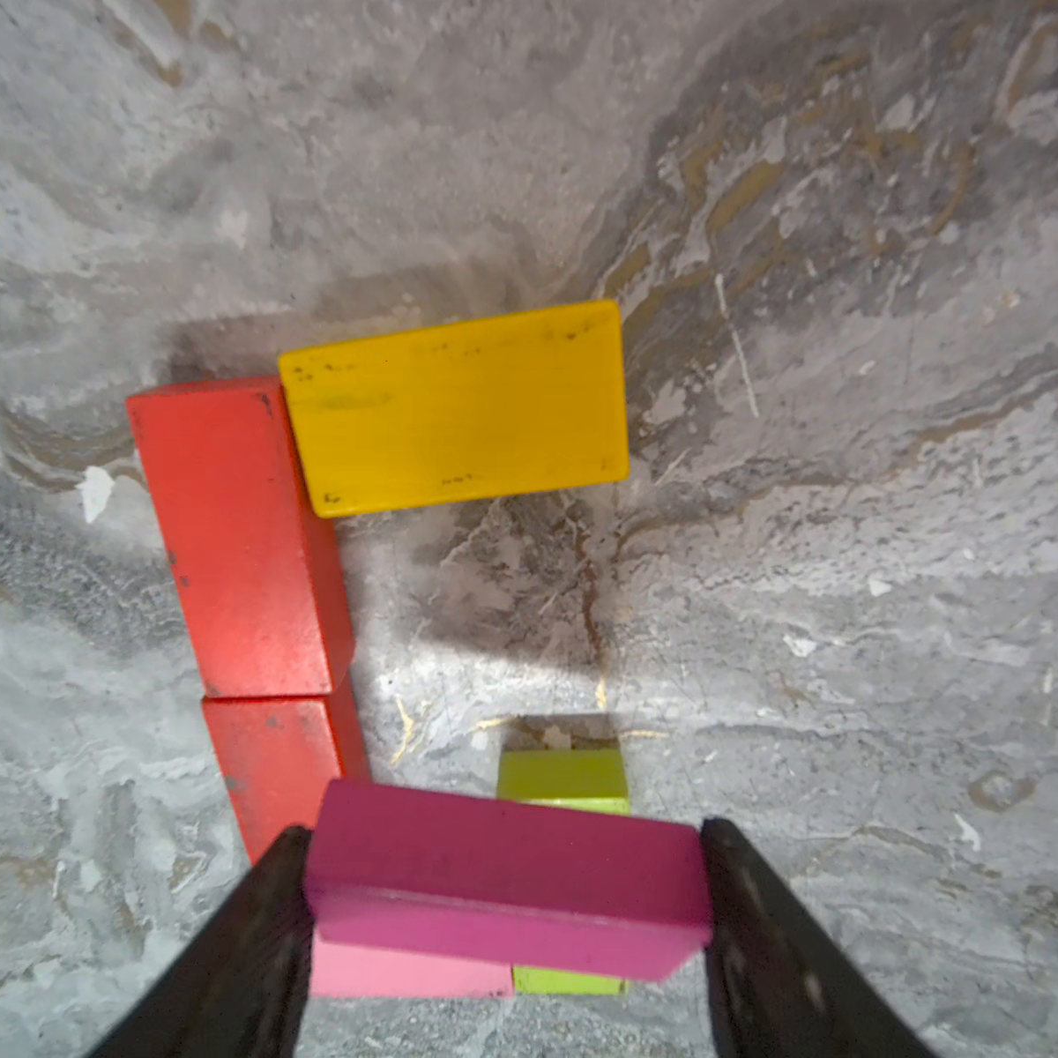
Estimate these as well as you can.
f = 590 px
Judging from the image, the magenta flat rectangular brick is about 5.8 centimeters long.
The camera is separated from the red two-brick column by 11.8 centimeters.
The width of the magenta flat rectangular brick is 2.4 centimeters.
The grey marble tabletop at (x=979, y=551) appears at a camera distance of 12.2 centimeters.
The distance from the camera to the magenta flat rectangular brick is 8.3 centimeters.
